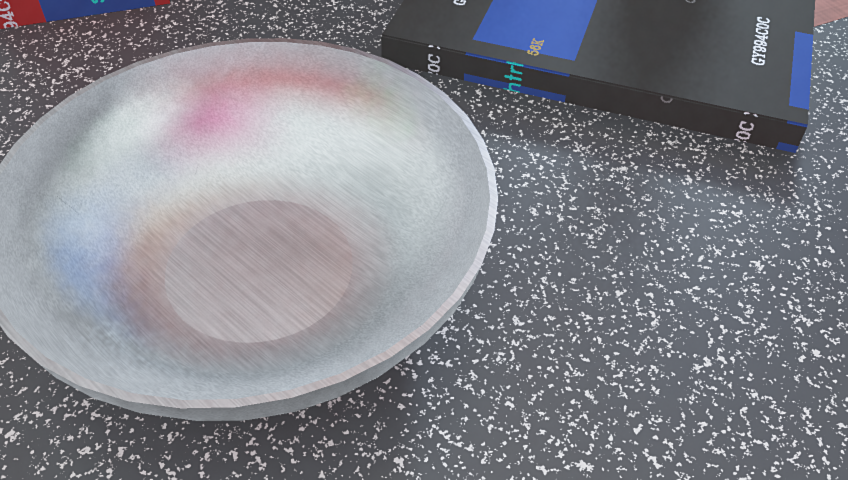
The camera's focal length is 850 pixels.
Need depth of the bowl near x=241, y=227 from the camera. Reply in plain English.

The camera sees the bowl near x=241, y=227 at a depth of 378mm.

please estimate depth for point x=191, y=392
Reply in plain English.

Along the camera's viewing axis, point x=191, y=392 is 308mm out.

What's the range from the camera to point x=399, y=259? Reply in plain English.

In this image, the depth of point x=399, y=259 is roughly 361mm.

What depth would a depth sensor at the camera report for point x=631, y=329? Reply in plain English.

The distance between the camera and point x=631, y=329 comes out to 348mm.

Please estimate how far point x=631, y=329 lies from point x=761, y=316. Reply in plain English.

The straight-line distance between point x=631, y=329 and point x=761, y=316 is 56mm.

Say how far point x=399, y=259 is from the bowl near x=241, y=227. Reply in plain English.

The direct distance between point x=399, y=259 and the bowl near x=241, y=227 works out to 74mm.

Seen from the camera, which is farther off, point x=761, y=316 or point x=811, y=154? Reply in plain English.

Of point x=761, y=316 and point x=811, y=154, the more distant from the viewpoint is point x=811, y=154.

